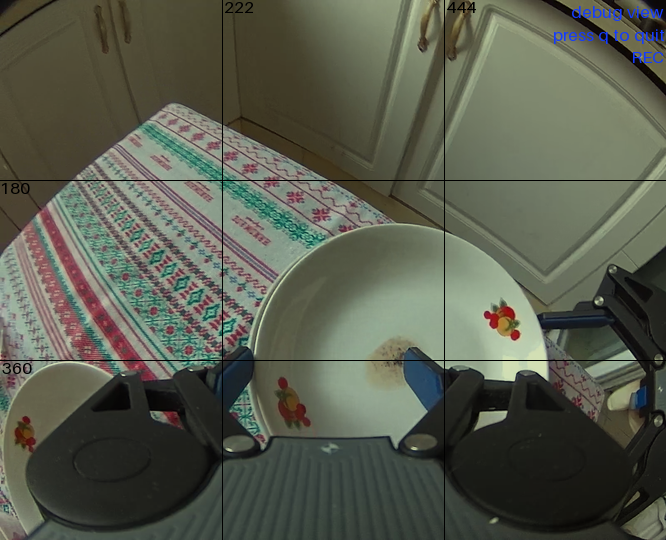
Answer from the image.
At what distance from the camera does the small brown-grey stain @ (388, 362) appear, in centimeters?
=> 18.6
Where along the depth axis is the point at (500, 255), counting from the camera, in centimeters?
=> 78.2
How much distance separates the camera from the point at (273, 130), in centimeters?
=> 99.2
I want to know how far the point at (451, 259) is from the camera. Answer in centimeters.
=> 19.5
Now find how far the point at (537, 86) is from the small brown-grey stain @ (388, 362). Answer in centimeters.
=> 59.5
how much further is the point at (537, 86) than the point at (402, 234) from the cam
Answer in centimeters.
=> 20.6
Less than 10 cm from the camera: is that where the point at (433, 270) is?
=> no
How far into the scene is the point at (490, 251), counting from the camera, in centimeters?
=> 79.7
